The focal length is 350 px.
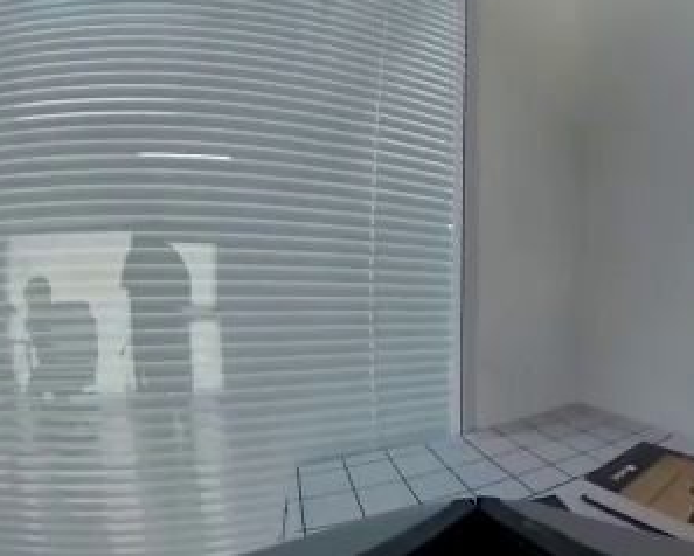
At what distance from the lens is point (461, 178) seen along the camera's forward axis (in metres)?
0.594

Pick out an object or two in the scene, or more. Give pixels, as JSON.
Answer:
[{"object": "window blinds", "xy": [185, 204]}]

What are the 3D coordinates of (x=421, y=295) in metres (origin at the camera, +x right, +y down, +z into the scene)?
(0.122, 0.028, 0.581)

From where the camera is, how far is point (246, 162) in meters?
0.547

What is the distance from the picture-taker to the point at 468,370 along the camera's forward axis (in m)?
0.562

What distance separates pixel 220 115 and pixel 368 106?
230mm

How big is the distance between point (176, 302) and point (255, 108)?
1.004ft

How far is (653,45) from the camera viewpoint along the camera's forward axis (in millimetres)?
465

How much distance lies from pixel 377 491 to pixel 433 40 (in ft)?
2.499

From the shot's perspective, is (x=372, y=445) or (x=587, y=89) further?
(x=587, y=89)

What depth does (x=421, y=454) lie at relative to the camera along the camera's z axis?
484 mm

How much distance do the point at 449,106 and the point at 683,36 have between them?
18.45 inches

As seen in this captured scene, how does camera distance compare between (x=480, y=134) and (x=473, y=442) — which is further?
(x=480, y=134)

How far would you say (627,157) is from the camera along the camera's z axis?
531 mm

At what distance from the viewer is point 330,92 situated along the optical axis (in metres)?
0.575

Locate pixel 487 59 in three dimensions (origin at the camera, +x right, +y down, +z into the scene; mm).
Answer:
(246, -445, 621)

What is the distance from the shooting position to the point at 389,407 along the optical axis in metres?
0.556
